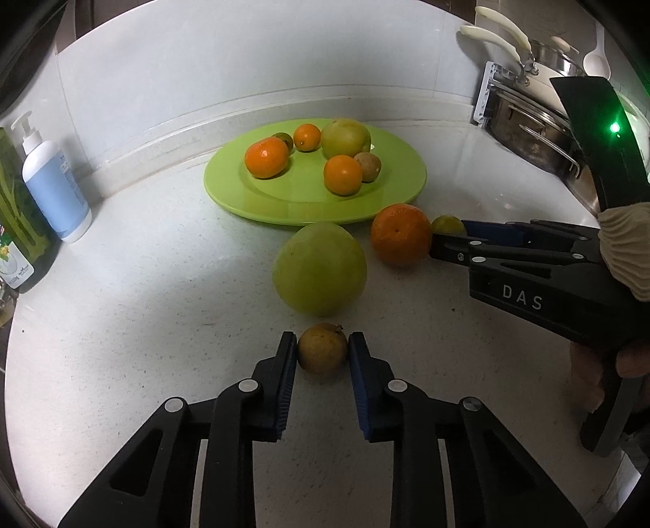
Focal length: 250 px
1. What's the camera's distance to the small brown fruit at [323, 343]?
11.0cm
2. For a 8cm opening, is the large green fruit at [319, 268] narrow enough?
yes
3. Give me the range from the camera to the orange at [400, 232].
14.3cm
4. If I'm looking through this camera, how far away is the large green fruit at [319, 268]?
11.5cm
